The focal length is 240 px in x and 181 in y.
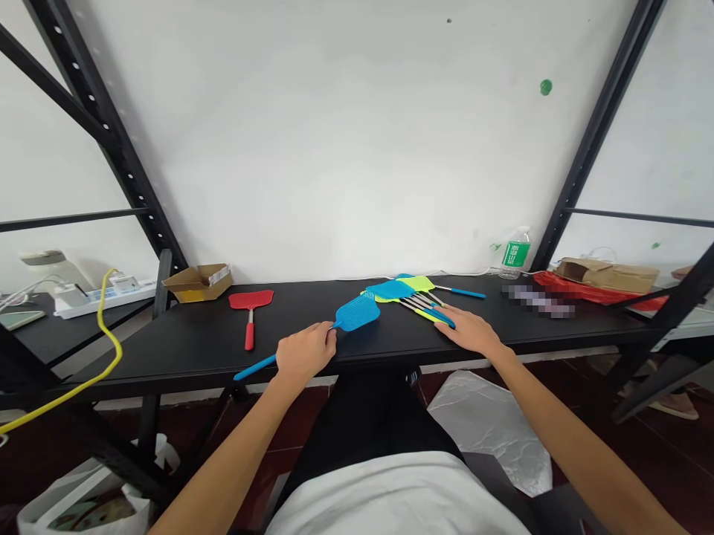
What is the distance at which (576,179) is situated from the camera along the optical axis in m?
0.63

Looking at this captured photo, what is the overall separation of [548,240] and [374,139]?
0.70 meters

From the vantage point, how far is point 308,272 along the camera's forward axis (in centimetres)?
78.3

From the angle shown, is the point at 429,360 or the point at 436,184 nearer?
the point at 429,360

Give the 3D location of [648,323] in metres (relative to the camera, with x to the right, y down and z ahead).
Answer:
(0.678, 0.173, 0.472)

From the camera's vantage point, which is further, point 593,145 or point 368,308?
point 593,145

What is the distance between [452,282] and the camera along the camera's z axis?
81.4cm

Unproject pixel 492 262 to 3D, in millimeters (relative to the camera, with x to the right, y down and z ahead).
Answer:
(480, -24, 783)

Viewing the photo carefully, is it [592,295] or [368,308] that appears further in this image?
[592,295]

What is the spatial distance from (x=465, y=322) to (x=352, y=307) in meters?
0.23

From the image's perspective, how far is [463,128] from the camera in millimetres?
607

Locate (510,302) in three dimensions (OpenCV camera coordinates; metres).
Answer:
(0.469, 0.142, 0.670)

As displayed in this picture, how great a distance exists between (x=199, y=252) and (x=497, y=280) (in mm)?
953

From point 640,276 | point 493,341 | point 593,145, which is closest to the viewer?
point 493,341

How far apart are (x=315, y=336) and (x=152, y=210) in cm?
57.6

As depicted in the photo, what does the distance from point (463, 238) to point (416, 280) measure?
0.25 m

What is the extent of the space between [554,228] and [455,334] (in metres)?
0.64

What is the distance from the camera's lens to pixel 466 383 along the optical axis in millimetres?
1053

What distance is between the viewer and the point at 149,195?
64.0 centimetres

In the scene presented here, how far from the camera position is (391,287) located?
0.68m

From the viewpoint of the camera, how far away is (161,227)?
0.69 meters

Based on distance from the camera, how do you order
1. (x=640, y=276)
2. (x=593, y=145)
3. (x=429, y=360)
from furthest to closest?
(x=593, y=145) → (x=640, y=276) → (x=429, y=360)

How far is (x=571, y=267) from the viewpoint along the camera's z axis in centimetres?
68.3
